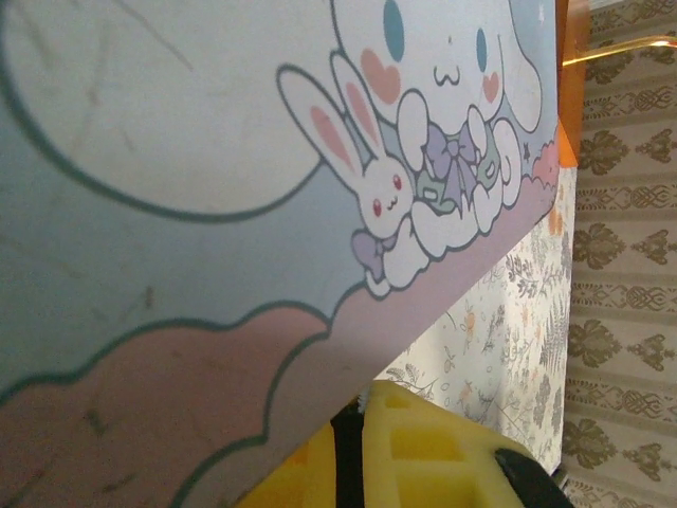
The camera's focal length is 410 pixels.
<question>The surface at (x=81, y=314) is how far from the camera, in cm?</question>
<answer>3.7 cm.</answer>
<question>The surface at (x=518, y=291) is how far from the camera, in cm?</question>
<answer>36.7 cm.</answer>
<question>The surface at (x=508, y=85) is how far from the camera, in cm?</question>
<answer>9.6 cm.</answer>
